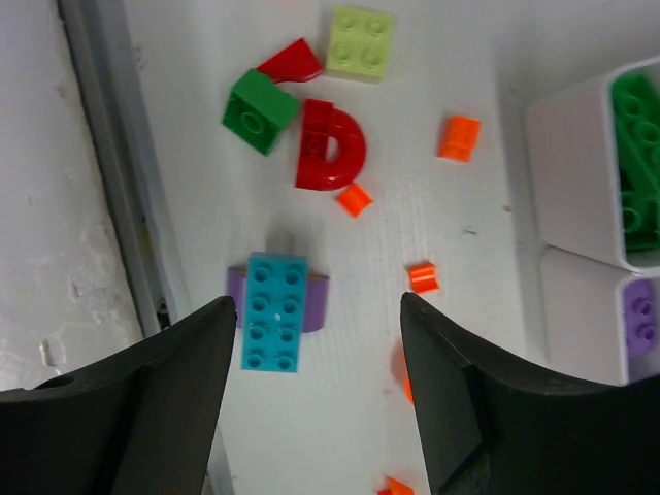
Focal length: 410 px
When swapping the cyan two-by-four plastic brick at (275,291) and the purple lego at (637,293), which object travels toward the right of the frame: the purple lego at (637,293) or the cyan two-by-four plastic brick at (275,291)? the cyan two-by-four plastic brick
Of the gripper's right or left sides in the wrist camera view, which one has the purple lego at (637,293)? right
